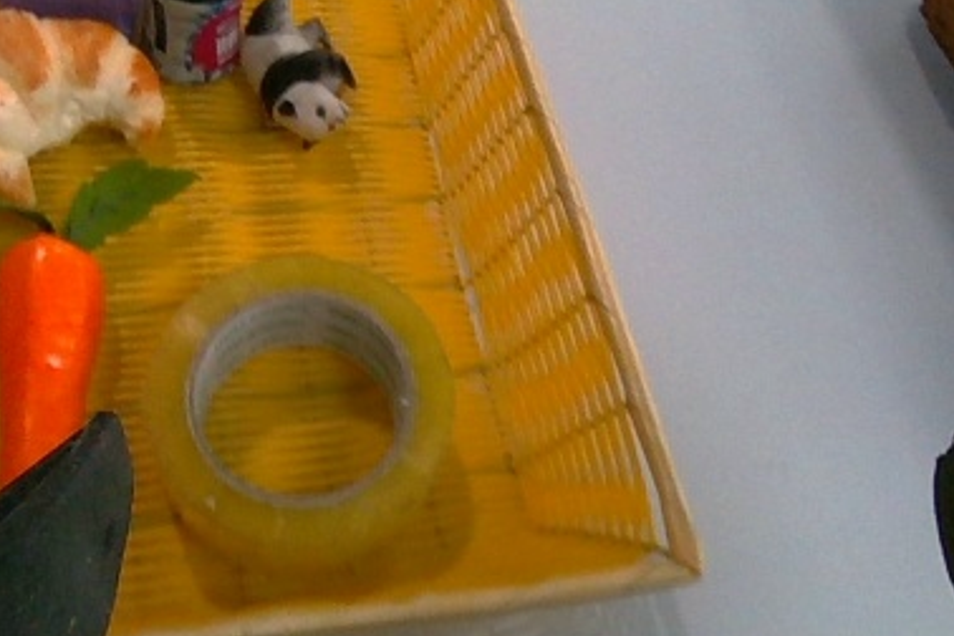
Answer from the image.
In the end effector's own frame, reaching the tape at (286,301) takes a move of 6 cm left, 14 cm down and 24 cm forward.
